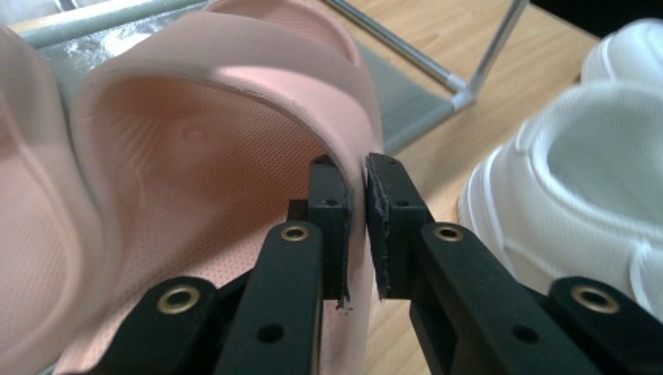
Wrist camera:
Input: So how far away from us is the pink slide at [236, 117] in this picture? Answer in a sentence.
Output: From the lens, the pink slide at [236, 117] is about 6.0 inches away.
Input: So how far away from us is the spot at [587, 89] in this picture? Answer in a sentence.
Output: From the lens, the spot at [587, 89] is about 5.8 inches away.
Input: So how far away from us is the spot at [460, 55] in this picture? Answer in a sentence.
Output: From the lens, the spot at [460, 55] is about 12.7 inches away.
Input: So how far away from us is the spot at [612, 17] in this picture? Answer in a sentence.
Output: From the lens, the spot at [612, 17] is about 16.4 inches away.
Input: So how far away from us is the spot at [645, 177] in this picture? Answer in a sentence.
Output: From the lens, the spot at [645, 177] is about 6.7 inches away.
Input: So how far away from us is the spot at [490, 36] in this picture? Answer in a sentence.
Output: From the lens, the spot at [490, 36] is about 13.7 inches away.
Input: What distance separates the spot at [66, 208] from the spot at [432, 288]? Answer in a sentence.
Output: Going straight from the spot at [66, 208] to the spot at [432, 288] covers 6.9 inches.
